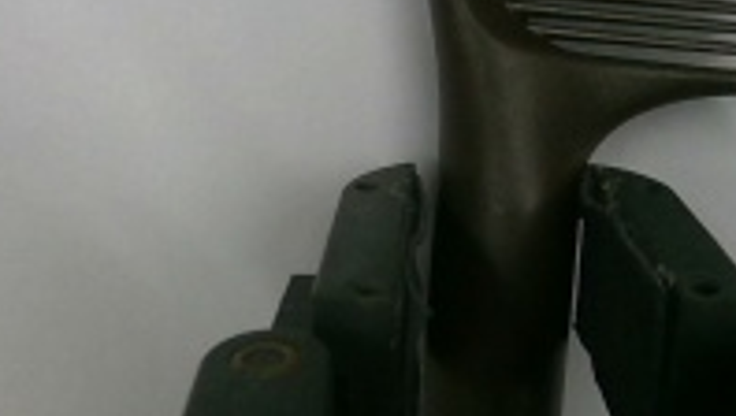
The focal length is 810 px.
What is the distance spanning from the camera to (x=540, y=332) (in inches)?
3.55

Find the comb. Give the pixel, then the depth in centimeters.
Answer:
(522, 113), 8.8 centimeters

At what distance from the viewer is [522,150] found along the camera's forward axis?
8.8cm

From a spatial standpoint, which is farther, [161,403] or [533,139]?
[161,403]

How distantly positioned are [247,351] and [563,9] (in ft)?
0.166

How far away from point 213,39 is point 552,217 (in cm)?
5.0

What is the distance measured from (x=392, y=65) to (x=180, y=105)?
28 mm

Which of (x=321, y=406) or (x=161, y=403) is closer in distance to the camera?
(x=321, y=406)

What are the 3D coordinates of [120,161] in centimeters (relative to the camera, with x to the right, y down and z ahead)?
(-3.2, -0.6, 10.9)

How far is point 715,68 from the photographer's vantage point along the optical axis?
0.091m

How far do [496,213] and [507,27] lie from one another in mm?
20

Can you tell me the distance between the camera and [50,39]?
4.18 inches

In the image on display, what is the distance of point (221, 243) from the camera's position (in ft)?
0.365

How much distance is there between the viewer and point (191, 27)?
4.21 inches

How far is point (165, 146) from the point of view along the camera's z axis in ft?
0.358

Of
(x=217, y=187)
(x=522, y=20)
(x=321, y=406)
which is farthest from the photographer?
(x=217, y=187)

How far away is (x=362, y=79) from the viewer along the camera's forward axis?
0.358 feet

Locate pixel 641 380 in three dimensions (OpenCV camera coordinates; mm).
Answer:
(25, 16, 74)
